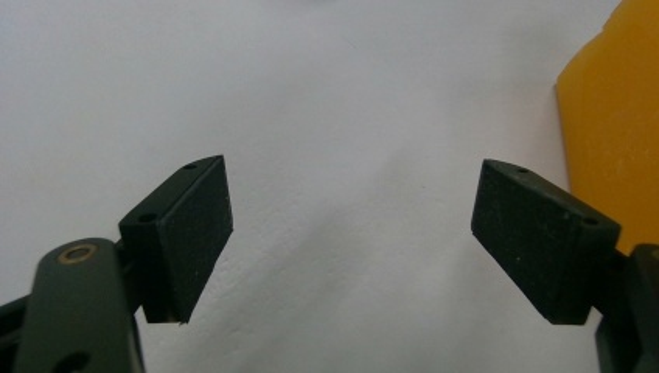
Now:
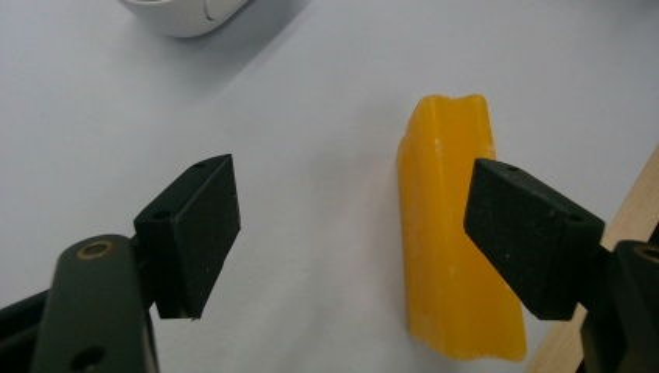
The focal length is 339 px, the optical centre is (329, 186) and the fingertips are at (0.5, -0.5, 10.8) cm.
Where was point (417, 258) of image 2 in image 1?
[619, 183]
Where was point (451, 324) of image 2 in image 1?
out of view
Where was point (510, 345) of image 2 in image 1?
out of view
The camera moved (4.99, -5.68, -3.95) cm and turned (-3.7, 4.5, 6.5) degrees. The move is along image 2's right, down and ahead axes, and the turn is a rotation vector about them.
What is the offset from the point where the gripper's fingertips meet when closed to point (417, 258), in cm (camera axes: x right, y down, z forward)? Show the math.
In image 1: (619, 183)
Lens distortion: small
Without the rotation = (619, 183) rotated by (3.7, -4.5, -6.5) degrees = (574, 132)
Disparity in x = 574 - 417 = 157 px
Pixels from centre = 574 - 329 = 245 px
Depth = (focal length * move right - pixels from centre * move ahead) / disparity = (339 * 4.99 - 245 * (-3.95)) / 157 = (1691.61 - (-967.75)) / 157 = 2659.36 / 157 = 16.9 cm
Right of the camera = (x - centre x) * depth / focal length = (417 - 329) * 16.9 / 339 = 4.4 cm
Down from the camera = (y - centre y) * depth / focal length = (258 - 186) * 16.9 / 339 = 3.6 cm
From the fingertips = (right, down, depth) - fingertips = (4.4, 3.6, 16.9) - (0.5, -0.5, 10.8) = (3.9, 4.1, 6.1) cm
Would the fingertips close on that exact spot? no
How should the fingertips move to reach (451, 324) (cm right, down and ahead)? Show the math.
In image 1: out of view, so can't triangulate
Estimated depth: about 12.4 cm
Right of the camera = (x - centre x) * depth / focal length = (451 - 329) * 12.4 / 339 = 4.5 cm
Down from the camera = (y - centre y) * depth / focal length = (324 - 186) * 12.4 / 339 = 5.0 cm
From the fingertips = (right, down, depth) - fingertips = (4.5, 5.0, 12.4) - (0.5, -0.5, 10.8) = (4.0, 5.5, 1.6) cm
Would the fingertips close on that exact spot? no
